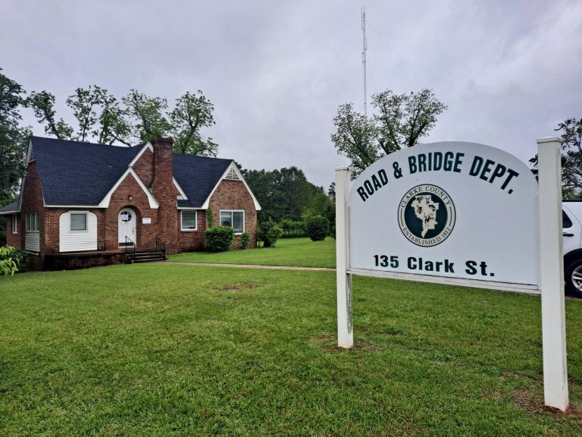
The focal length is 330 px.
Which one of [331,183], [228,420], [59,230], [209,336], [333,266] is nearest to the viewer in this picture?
[228,420]

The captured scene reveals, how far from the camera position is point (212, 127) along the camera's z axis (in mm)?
38812

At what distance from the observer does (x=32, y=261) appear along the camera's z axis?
59.2ft

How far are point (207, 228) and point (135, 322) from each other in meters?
17.3

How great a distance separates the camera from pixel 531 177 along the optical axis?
314 cm

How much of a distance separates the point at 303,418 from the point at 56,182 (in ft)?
66.3

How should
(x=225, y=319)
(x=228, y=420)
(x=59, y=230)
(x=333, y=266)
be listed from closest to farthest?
(x=228, y=420), (x=225, y=319), (x=333, y=266), (x=59, y=230)

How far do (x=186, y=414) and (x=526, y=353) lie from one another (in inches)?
161

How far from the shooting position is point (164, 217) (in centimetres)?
2078

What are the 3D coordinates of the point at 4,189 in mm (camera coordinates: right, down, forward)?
(-16495, -1682, 19172)

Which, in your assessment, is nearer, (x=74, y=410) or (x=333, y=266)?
(x=74, y=410)

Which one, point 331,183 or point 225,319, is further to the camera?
point 331,183

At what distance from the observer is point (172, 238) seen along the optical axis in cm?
2130

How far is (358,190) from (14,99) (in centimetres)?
3736

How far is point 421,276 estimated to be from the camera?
3.74m

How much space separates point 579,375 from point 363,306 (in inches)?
133

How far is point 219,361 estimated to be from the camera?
4090 mm

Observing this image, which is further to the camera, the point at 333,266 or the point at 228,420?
the point at 333,266

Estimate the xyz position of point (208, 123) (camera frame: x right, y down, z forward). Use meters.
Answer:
(-9.44, -10.91, 38.16)

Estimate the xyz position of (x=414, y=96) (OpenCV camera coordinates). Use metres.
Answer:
(11.37, -11.23, 30.69)

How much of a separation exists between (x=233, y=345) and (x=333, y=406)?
1930 mm

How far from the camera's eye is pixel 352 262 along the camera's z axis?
4.45 metres

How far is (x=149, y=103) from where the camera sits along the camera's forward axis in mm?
37250
